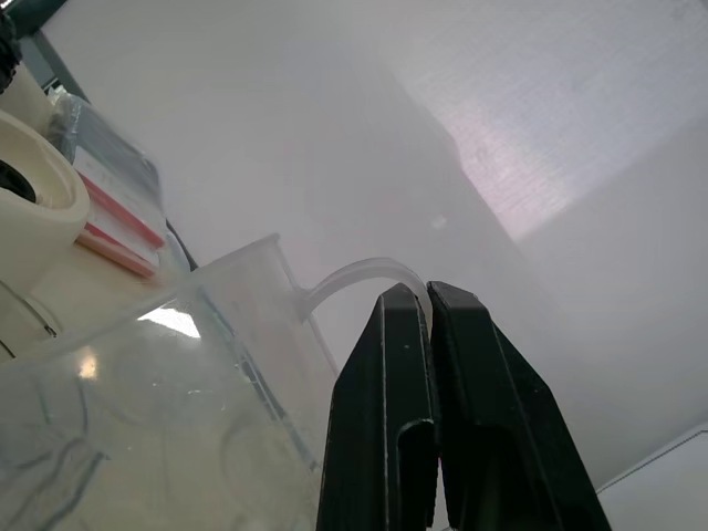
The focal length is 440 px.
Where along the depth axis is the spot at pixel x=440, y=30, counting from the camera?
About 64.5 cm.
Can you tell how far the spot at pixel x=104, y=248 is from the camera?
About 40.2 cm.
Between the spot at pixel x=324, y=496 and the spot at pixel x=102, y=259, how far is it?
About 43.4 cm.
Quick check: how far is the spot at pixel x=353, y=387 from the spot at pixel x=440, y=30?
About 69.6 cm.
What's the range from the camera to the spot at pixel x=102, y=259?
About 41.9 cm.
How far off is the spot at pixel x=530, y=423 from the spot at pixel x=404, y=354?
About 2.0 cm.
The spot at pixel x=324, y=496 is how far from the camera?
About 5.5 cm.
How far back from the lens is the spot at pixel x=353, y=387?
About 6.6 cm.
